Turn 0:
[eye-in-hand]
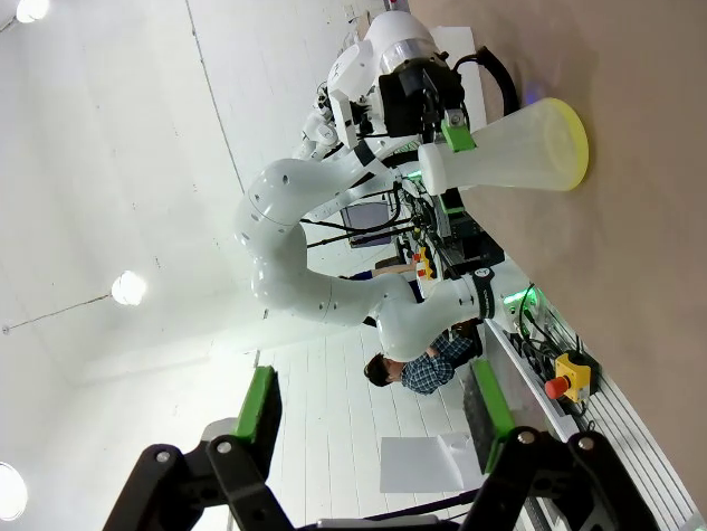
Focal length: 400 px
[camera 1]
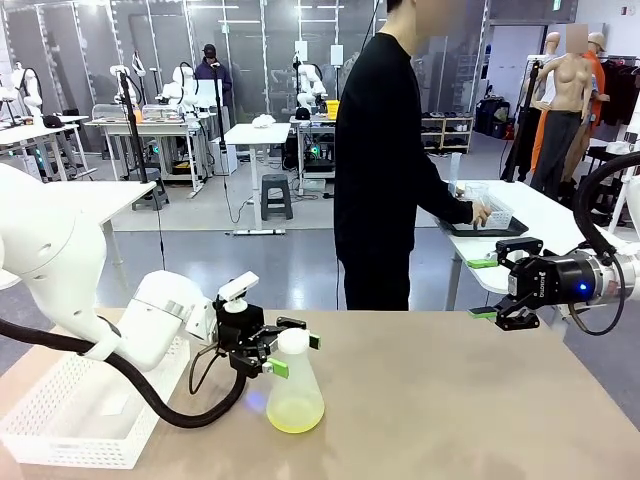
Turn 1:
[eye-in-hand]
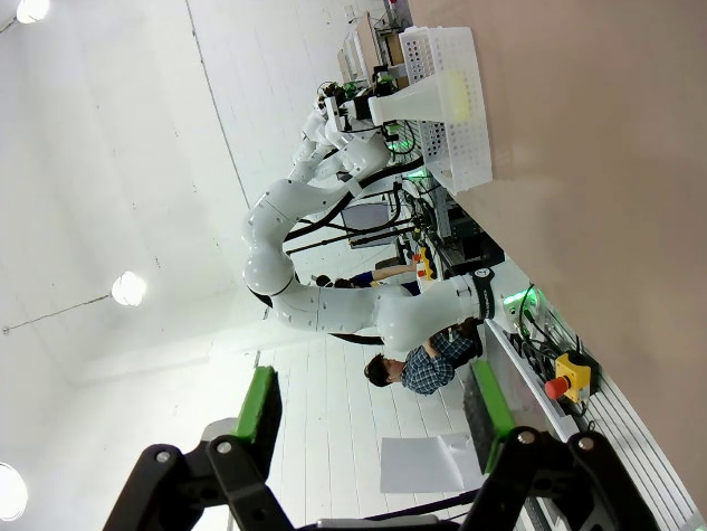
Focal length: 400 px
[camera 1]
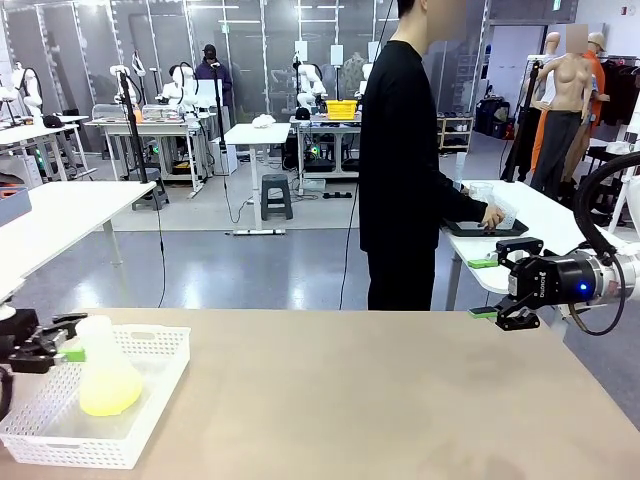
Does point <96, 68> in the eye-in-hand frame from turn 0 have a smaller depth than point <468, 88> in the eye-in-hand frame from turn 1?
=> no
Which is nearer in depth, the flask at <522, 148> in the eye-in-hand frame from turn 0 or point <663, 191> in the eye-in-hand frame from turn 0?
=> point <663, 191> in the eye-in-hand frame from turn 0
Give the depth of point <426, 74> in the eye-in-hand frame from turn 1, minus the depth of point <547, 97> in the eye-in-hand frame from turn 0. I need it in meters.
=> 0.34
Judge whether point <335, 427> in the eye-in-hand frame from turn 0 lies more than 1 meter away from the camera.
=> yes
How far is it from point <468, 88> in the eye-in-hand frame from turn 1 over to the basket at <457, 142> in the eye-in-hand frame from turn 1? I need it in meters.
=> 0.09
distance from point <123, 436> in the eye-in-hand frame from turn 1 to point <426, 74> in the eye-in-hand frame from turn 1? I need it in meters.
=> 3.63
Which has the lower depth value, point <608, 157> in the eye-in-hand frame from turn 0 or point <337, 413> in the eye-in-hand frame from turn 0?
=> point <608, 157> in the eye-in-hand frame from turn 0
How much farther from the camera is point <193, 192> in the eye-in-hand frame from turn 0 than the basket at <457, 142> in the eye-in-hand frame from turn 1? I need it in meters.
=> 3.61
